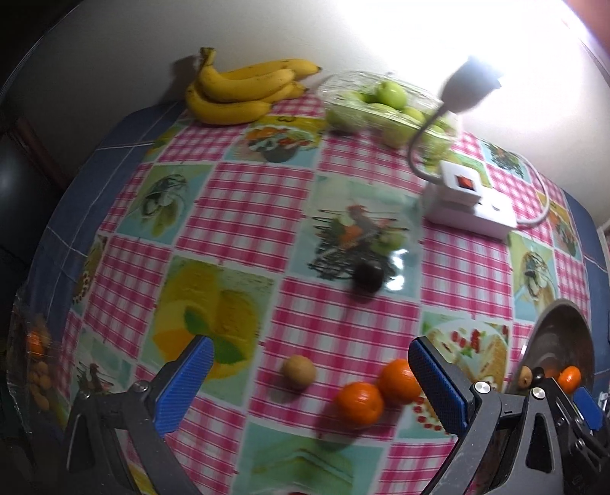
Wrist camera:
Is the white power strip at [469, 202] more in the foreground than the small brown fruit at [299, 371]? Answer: no
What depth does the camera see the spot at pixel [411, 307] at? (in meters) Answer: 0.186 m, roughly.
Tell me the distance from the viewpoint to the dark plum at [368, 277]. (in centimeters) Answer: 17.9 cm, roughly.
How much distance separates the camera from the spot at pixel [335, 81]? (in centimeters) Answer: 24.7 cm.
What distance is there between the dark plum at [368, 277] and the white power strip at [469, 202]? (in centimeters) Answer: Estimated: 12.8 cm.
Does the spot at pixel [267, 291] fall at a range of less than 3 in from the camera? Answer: no
